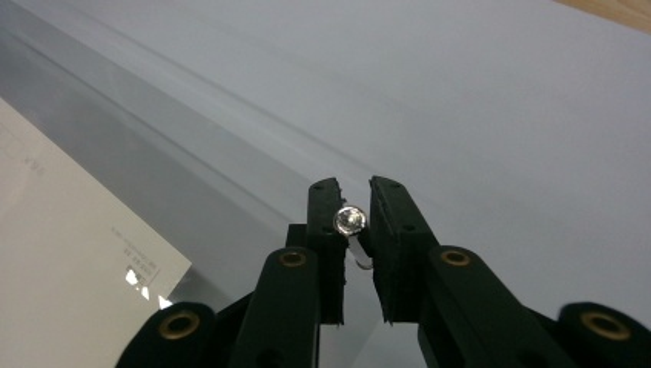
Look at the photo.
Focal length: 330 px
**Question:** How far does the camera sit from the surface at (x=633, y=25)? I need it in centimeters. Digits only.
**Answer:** 25.6

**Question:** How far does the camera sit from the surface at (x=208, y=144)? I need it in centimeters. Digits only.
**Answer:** 21.0

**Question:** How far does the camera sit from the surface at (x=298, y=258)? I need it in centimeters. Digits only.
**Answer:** 7.2

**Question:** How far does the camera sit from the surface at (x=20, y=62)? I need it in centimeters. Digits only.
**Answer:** 24.8

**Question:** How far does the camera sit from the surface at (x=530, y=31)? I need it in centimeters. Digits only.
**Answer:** 23.2

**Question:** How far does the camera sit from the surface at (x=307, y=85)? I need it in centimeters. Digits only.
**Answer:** 22.4

